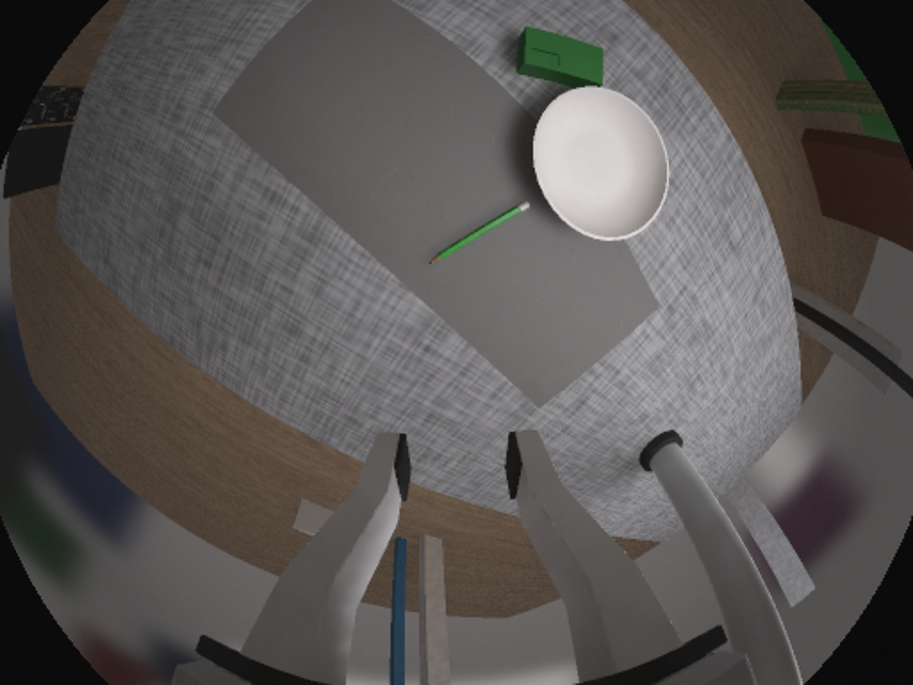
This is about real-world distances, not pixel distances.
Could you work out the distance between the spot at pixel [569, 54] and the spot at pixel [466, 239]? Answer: 0.207 metres
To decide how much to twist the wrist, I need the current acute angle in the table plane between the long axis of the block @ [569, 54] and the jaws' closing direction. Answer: 5°
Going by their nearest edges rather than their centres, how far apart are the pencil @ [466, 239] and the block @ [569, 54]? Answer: 0.127 metres
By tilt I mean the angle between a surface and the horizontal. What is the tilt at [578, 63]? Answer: 0°
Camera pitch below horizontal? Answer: 63°
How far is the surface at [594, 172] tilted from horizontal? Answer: 0°
